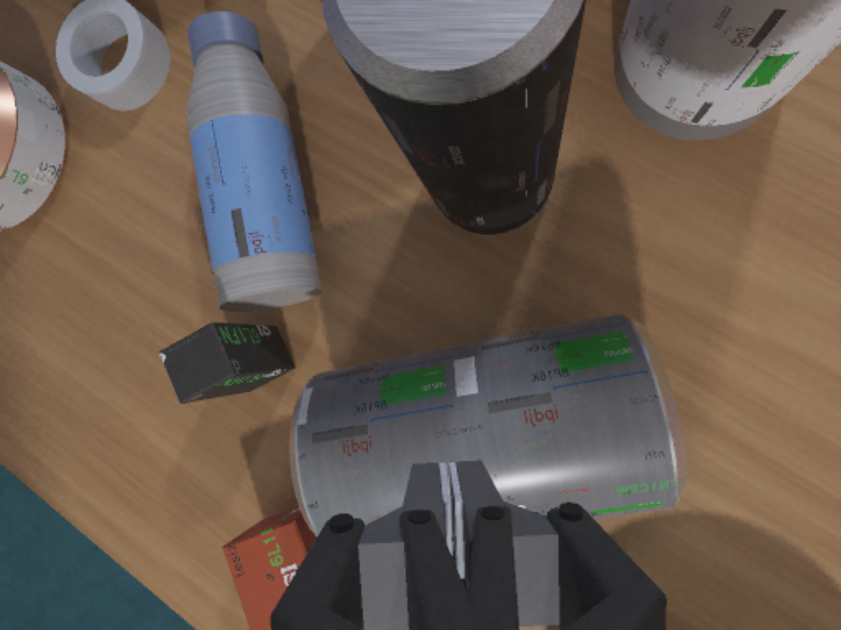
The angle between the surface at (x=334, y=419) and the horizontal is 31°.
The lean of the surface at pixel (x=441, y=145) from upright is 0°.
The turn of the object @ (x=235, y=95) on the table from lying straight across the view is 78°.
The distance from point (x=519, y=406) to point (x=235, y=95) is 163 millimetres.
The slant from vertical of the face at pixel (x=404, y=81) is 45°.
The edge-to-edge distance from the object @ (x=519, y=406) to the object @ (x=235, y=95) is 35 millimetres.
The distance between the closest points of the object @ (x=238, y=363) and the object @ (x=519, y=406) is 22 millimetres.
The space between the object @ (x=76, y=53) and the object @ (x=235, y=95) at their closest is 29 millimetres.
